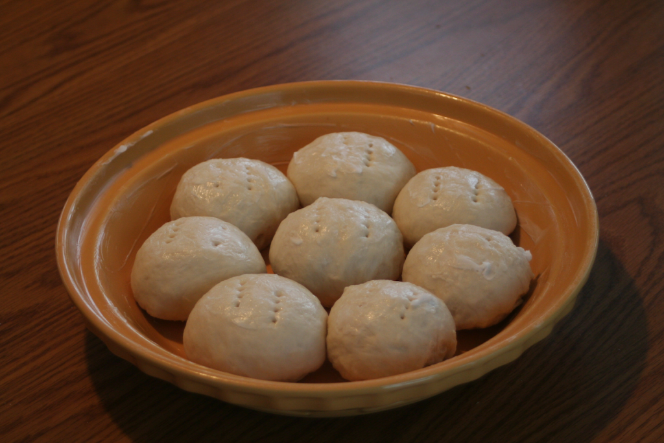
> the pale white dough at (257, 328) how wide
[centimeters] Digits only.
6.3
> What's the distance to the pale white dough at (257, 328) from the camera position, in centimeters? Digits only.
31.1
